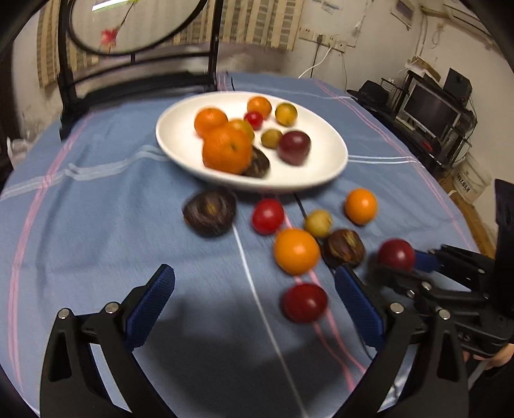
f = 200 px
If I flick the white plate at (177, 138) sideways toward whichever left-or-right border of the image is farthest, does it go left or right? Answer: right
Measured horizontally, which side edge of the photo is a shorter distance from the white plate at (177, 138): right or left? Answer: left
